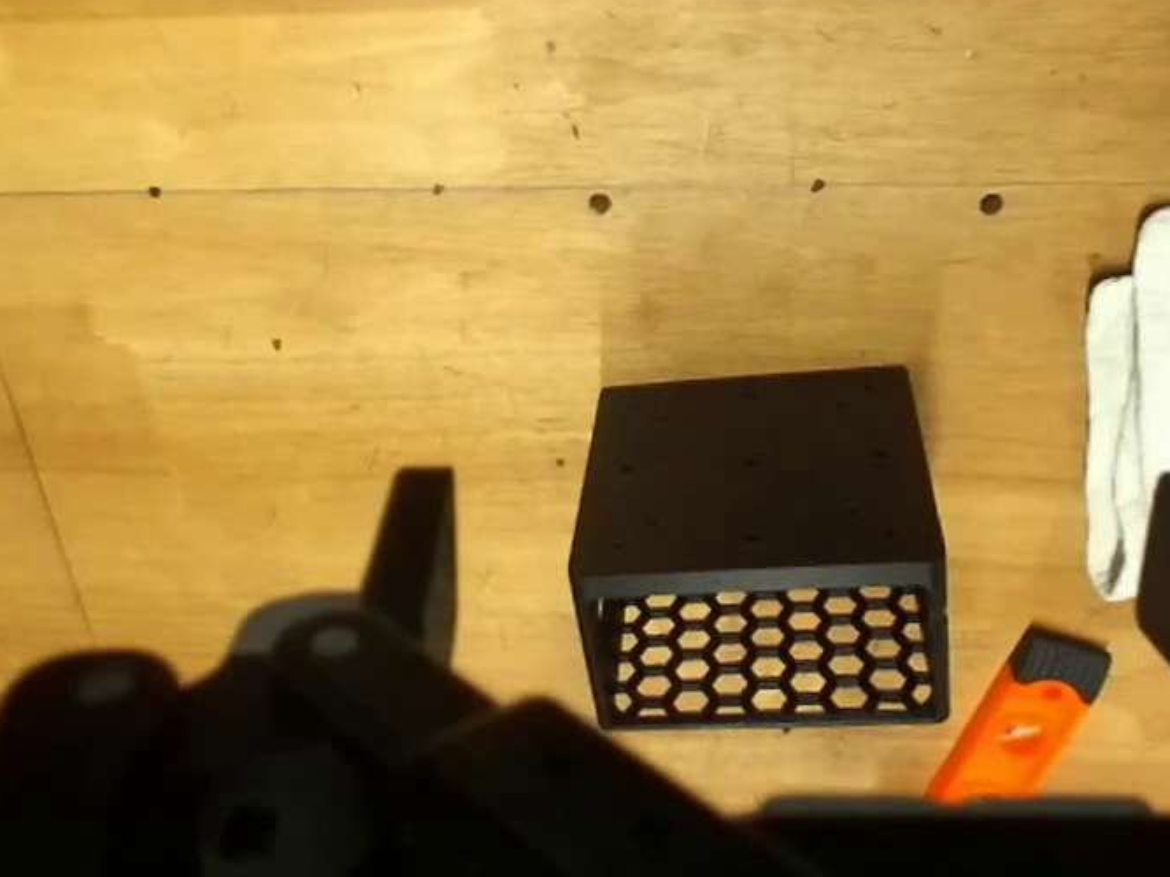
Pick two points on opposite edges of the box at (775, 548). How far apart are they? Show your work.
True size ≈ 13.4 cm
Opposite edges: (570, 555), (942, 544)
Size in pixels = √((942 - 570)² + (555 - 544)²) = 372 px
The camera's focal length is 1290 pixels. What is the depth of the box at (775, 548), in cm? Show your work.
Distance from the camera = focal length · true size / size in pixels = 1290 · 13.4 / 372 = 46.5 cm
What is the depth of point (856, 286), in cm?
54.6
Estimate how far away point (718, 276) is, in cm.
55.2
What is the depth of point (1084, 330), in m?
0.542
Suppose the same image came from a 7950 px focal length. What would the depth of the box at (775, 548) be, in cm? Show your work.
Distance from the camera = focal length · true size / size in pixels = 7950 · 13.4 / 372 = 286.4 cm
